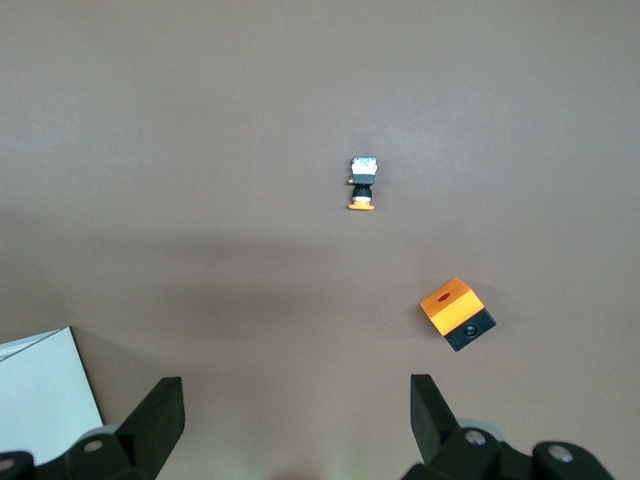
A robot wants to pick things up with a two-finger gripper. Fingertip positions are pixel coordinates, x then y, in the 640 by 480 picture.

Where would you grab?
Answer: [[346, 182], [380, 183]]

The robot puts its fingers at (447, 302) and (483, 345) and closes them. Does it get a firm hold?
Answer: No

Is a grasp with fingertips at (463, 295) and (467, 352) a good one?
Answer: No

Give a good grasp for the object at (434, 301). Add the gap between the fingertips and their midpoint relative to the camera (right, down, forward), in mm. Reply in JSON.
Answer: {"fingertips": [[432, 332], [482, 296]], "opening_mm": 90, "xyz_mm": [200, 109, 573]}

